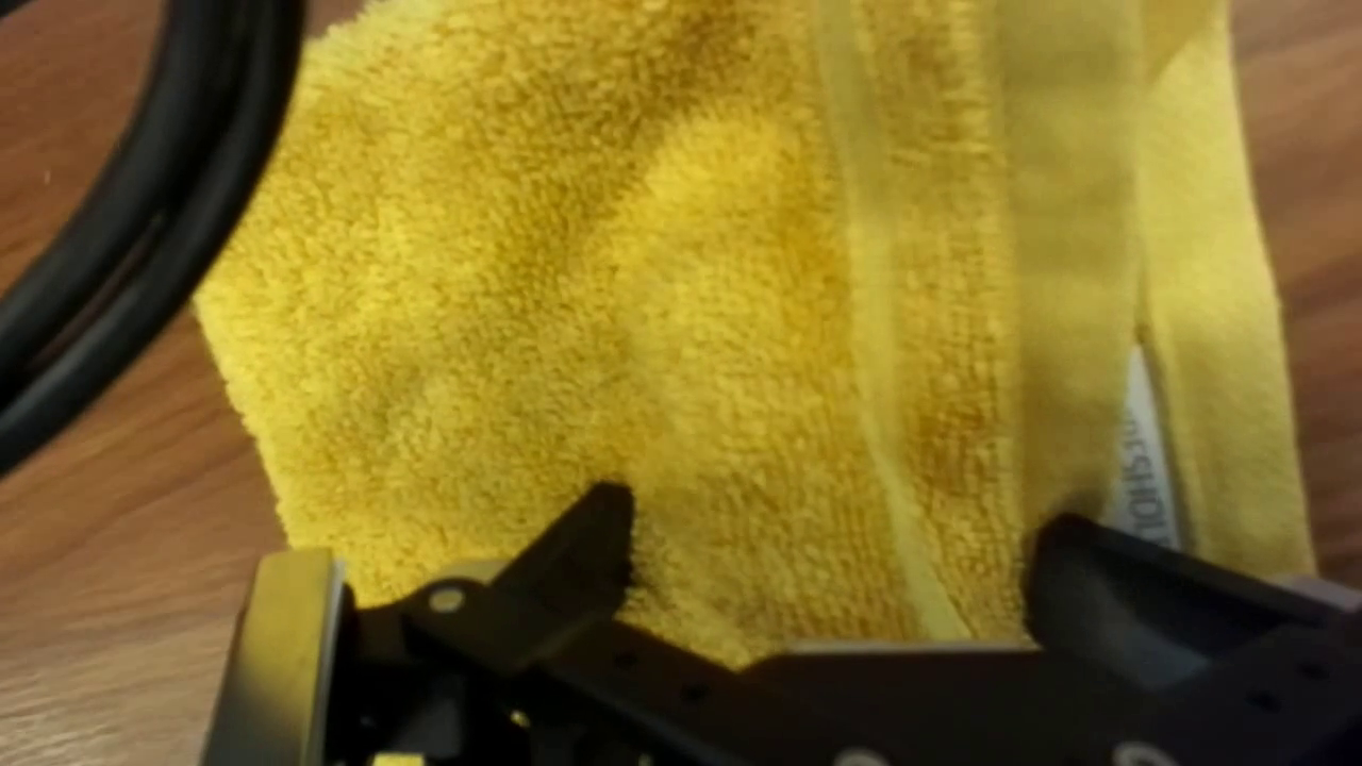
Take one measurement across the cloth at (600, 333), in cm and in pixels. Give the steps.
Actual size ≈ 19.7 cm
Edges: (204, 333), (1281, 333)
Size in pixels = 1281 − 204 = 1077 px
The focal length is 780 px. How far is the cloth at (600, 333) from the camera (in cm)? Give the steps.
Depth = focal length × actual size ÷ size in pixels = 780 × 19.7 ÷ 1077 = 14.3 cm
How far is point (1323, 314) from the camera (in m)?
0.125
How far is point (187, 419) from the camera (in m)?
0.176
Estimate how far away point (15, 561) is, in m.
0.192
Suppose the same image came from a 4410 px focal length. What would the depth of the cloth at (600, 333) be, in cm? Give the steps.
Depth = focal length × actual size ÷ size in pixels = 4410 × 19.7 ÷ 1077 = 80.7 cm
